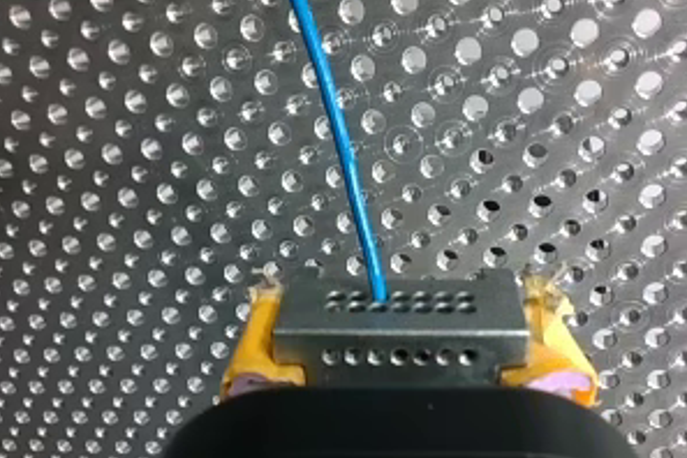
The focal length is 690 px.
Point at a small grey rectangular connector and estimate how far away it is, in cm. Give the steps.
Pixel: (431, 338)
Edge pixels: (273, 339), (525, 326)
Size in pixels = √((525 − 273)² + (339 − 326)²) = 252 px
True size ≈ 4.3 cm
Depth = focal length × true size / size in pixels = 690 × 4.3 / 252 = 11.8 cm
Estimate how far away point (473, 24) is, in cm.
24.4
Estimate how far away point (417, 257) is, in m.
0.29
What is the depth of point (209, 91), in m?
0.28
